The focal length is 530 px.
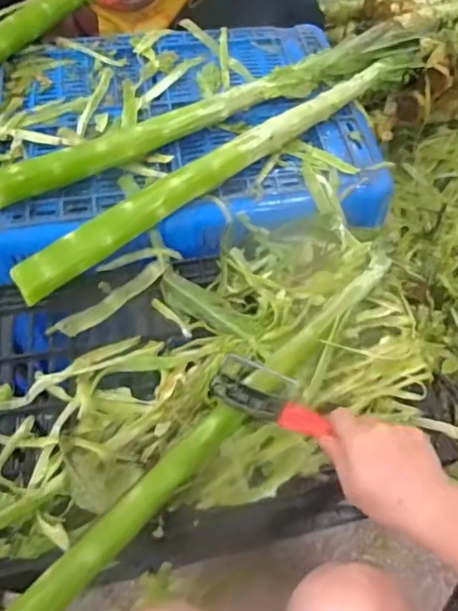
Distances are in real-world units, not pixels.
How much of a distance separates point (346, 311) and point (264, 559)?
43.1 cm

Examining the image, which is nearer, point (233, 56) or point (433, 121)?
point (233, 56)

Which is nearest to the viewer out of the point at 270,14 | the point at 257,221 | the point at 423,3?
the point at 257,221

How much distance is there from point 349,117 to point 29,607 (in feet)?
2.162

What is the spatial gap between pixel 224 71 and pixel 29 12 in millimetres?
291

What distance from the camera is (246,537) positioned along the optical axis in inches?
31.94

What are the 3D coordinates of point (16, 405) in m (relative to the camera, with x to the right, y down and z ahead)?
(-0.210, 0.096, 0.567)

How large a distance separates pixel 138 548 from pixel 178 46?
73.2 cm

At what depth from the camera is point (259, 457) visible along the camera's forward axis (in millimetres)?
548

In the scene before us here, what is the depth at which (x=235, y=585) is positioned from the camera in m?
0.804

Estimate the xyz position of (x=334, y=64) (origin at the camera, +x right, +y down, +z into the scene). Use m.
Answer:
(0.155, -0.359, 0.745)

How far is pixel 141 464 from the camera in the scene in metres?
0.522

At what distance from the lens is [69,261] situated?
58.1cm

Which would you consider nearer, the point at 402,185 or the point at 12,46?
the point at 12,46

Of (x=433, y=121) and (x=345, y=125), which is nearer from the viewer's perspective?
(x=345, y=125)

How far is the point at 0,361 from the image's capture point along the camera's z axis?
0.589m

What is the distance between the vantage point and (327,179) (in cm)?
66.2

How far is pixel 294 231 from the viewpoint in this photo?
66.1 cm

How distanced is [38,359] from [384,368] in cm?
37.1

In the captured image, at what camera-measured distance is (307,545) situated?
808 millimetres

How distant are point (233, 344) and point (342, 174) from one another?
0.268m

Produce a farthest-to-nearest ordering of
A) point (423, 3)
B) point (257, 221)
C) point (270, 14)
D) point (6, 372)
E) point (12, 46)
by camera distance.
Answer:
point (423, 3), point (270, 14), point (12, 46), point (257, 221), point (6, 372)

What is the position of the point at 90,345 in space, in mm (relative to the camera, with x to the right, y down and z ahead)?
(-149, 41, 604)
